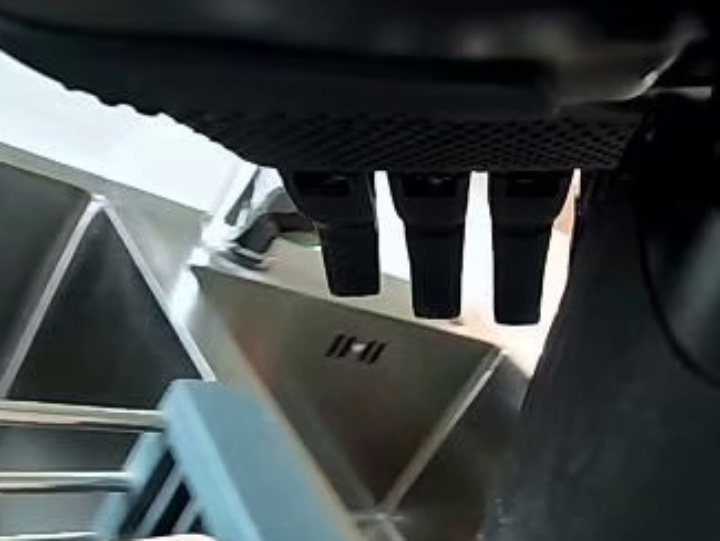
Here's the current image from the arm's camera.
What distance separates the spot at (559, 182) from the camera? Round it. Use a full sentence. From the viewpoint of this photo, the spot at (559, 182) is 12 cm away.
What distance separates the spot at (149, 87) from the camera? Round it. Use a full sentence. From the viewpoint of this photo, the spot at (149, 87) is 7 cm away.
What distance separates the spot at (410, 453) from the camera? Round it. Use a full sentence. From the viewpoint of this photo, the spot at (410, 453) is 67 cm away.
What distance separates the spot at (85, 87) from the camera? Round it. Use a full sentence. From the viewpoint of this photo, the spot at (85, 87) is 7 cm away.
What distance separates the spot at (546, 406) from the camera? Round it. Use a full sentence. From the viewpoint of this photo, the spot at (546, 406) is 8 cm away.
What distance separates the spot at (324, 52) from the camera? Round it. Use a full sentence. From the viewpoint of this photo, the spot at (324, 52) is 6 cm away.
